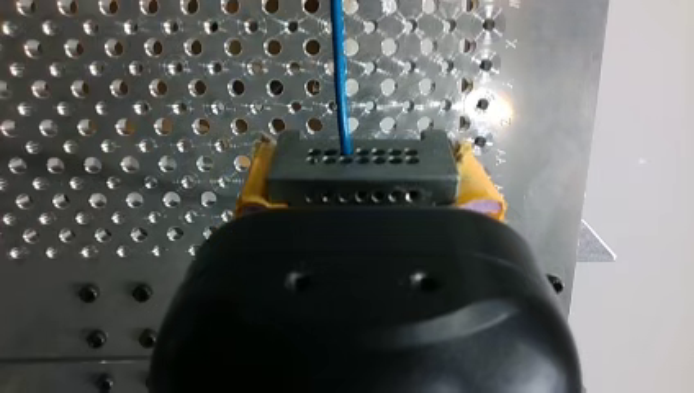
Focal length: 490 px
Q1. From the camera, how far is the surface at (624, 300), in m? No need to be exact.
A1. 0.32 m

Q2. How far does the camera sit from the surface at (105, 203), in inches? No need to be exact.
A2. 11 in

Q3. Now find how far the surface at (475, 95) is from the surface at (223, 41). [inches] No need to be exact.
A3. 5 in

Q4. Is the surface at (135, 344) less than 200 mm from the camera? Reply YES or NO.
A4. NO

